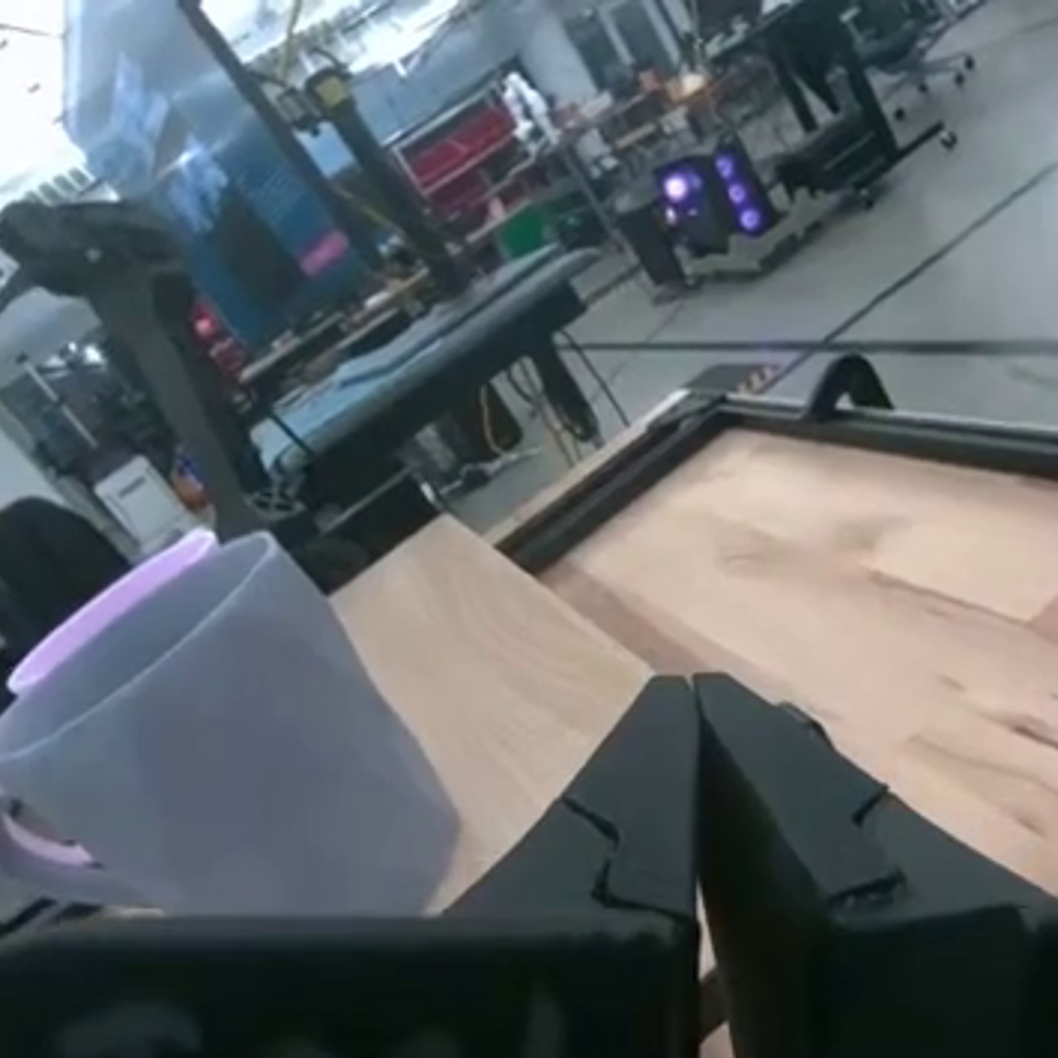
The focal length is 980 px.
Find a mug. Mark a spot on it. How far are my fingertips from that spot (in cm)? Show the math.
Where the fingertips would meet: at (684, 709), depth ≈ 10.9 cm
Mug: at (210, 757), depth ≈ 21.6 cm
Forward = object depth - fingertip depth = 21.6 - 10.9 = 10.7 cm
Right of the fingertips ≈ -9.5 cm
Down from the fingertips ≈ 2.9 cm
Total distance = sqrt(forward^2 + right^2 + down^2) = sqrt(10.7^2 + (-9.5)^2 + 2.9^2) = 14.6 cm
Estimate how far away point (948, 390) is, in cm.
269.9
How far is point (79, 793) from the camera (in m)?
0.21
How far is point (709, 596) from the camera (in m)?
0.62
